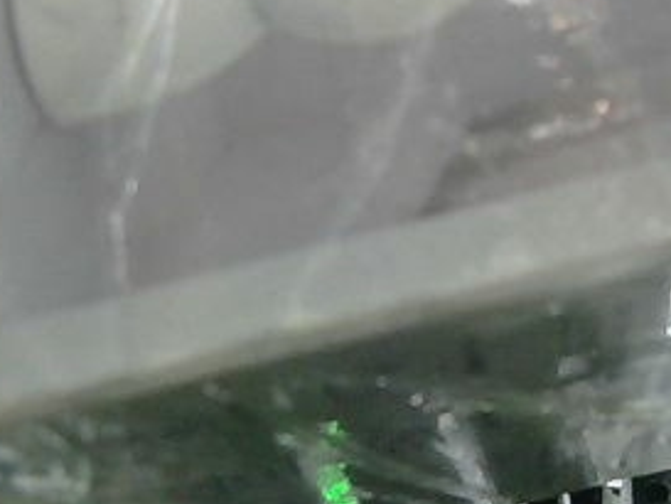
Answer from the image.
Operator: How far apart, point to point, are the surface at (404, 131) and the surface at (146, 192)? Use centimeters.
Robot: around 2.4 centimeters
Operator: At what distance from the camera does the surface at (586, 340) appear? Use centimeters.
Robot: around 10.1 centimeters
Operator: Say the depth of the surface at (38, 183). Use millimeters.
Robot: around 108 millimeters
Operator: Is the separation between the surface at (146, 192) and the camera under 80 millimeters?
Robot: no
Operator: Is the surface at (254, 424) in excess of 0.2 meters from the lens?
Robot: no
